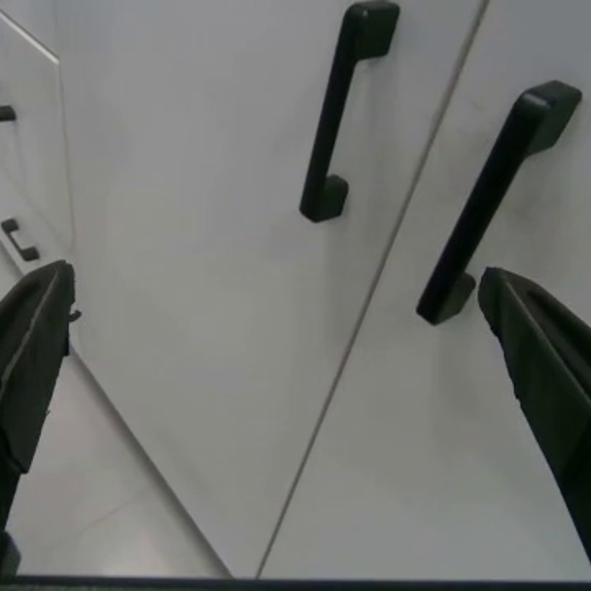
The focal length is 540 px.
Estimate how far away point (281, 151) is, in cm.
30.6
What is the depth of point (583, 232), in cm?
19.2
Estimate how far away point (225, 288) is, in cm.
40.0
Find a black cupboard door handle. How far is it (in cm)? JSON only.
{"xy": [544, 107], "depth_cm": 17.1}
